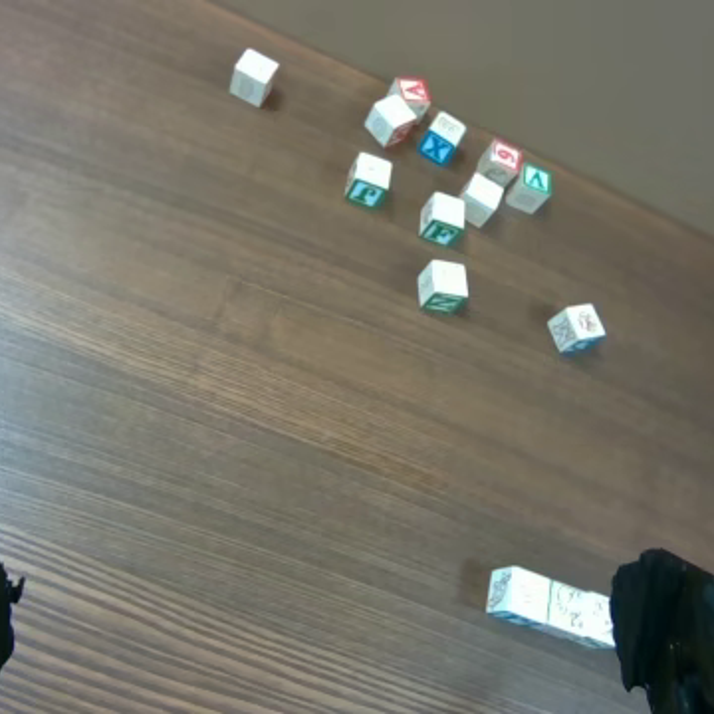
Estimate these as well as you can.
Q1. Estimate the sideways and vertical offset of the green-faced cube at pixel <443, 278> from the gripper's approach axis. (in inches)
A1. right: 3.8 inches and down: 3.9 inches

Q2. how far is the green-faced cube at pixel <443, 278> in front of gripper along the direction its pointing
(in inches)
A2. 16.8 inches

